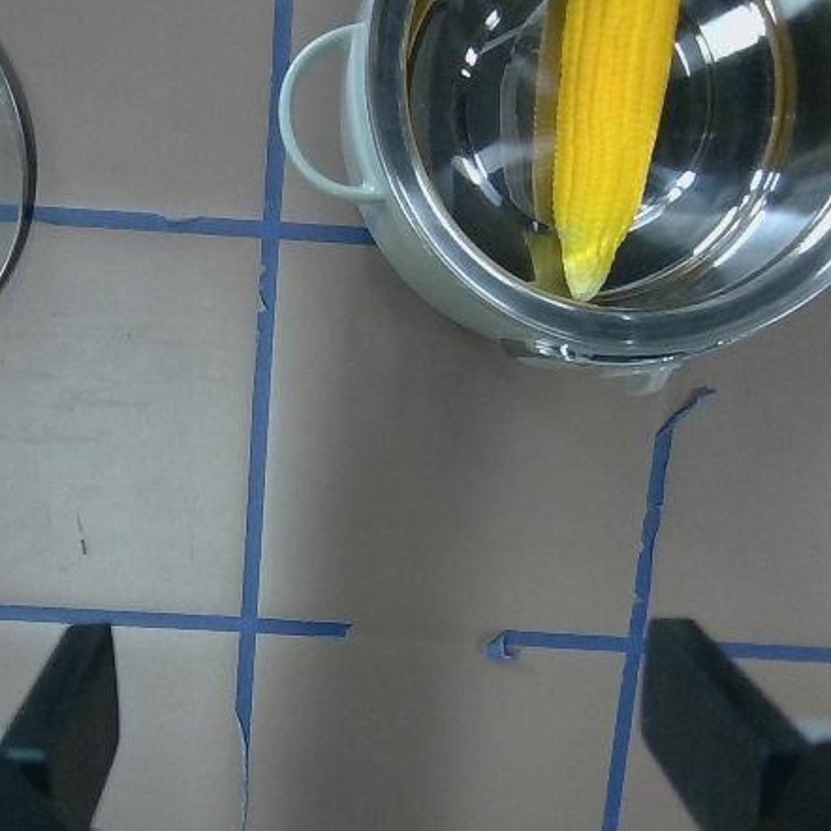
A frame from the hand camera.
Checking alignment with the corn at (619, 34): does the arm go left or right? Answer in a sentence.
To line up with the corn at (619, 34), the gripper must shift right.
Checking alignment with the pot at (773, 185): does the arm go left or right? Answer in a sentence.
To line up with the pot at (773, 185), the gripper must shift right.
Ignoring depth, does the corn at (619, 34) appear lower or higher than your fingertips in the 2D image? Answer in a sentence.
In the 2D image, the corn at (619, 34) appears higher than the fingertips.
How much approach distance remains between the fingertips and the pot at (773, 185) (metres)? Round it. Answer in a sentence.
In the pointing direction, the distance still to close between the jaws and the pot at (773, 185) is 0.31 metres.
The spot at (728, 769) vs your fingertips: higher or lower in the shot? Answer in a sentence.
The spot at (728, 769) is lower in the shot.
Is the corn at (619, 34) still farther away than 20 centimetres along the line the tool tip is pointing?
Yes.
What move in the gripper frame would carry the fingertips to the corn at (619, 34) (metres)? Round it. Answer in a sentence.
It's 0.12 metres right, 0.17 metres up and 0.29 metres forward in the gripper's frame.
